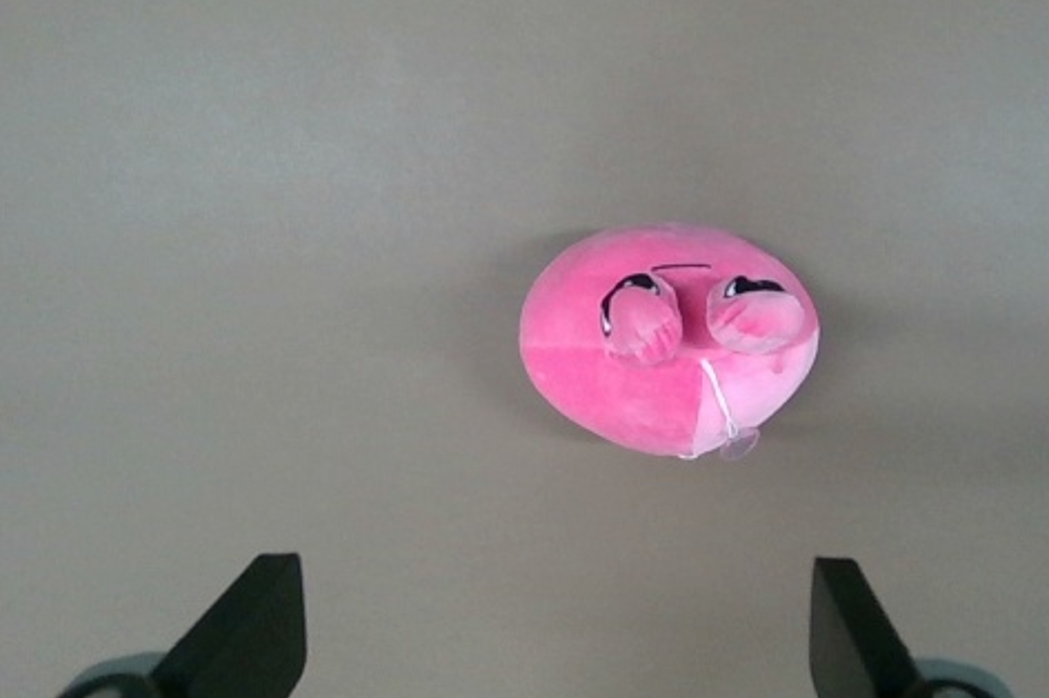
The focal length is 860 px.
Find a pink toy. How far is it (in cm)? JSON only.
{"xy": [665, 334], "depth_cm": 44.0}
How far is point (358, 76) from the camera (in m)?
0.61
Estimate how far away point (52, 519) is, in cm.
63.4
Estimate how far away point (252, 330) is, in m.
0.63
